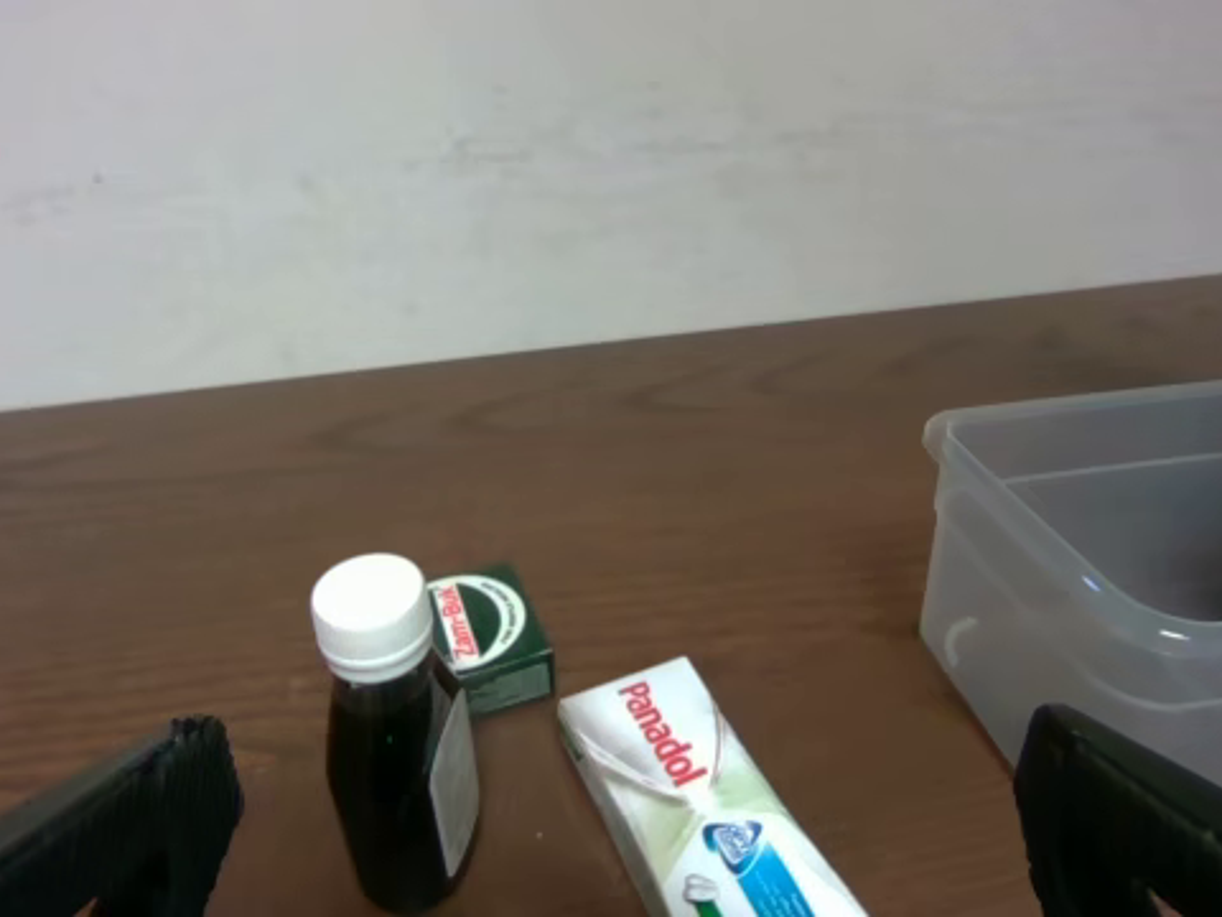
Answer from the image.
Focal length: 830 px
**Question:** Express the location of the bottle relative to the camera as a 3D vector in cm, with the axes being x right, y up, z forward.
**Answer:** (-5.5, -8.0, 21.9)

